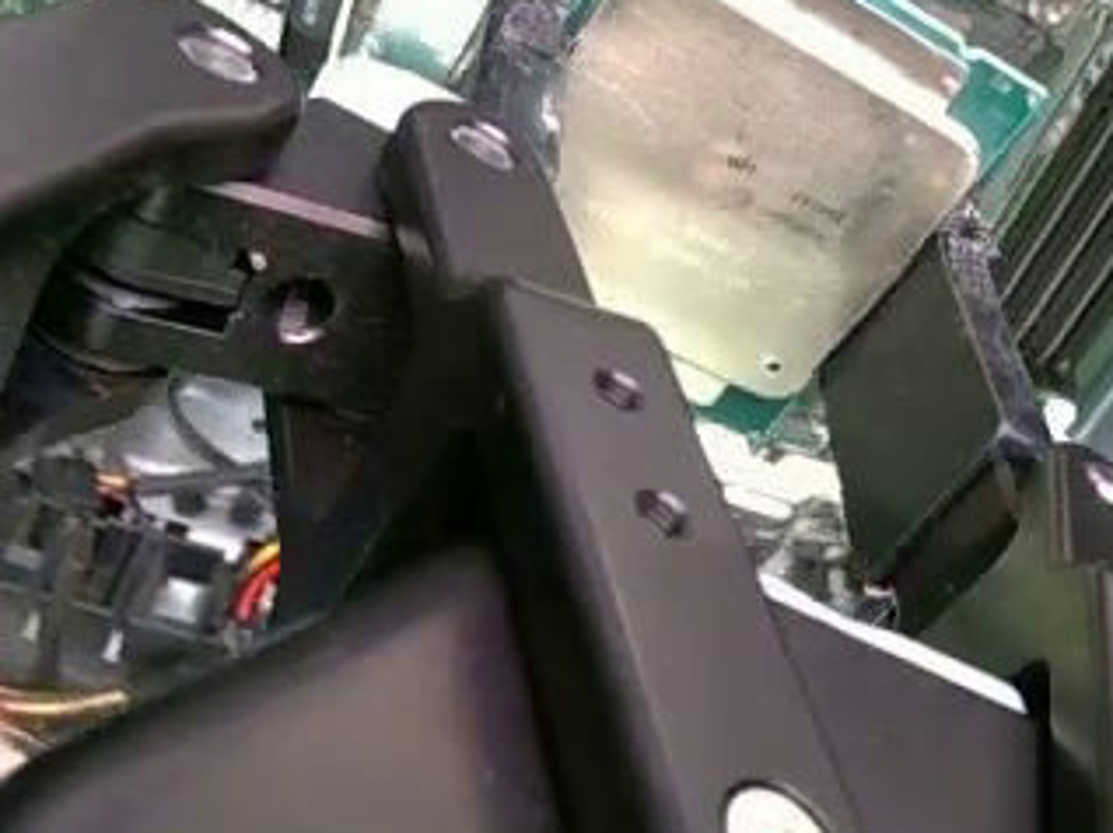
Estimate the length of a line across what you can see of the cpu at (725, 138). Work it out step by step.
Actual size ≈ 4.4 cm
Opposite edges: (573, 41), (912, 258)
Size in the image = √((912 - 573)² + (258 - 41)²) = 403 px
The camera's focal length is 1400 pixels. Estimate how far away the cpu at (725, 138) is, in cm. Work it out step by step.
Distance = focal length × actual size / size in the image = 1400 × 4.4 / 403 = 15.3 cm
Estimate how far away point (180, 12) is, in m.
0.106
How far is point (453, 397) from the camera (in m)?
0.093
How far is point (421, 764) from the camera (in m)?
0.069
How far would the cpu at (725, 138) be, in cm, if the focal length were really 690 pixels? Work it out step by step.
Distance = focal length × actual size / size in the image = 690 × 4.4 / 403 = 7.5 cm
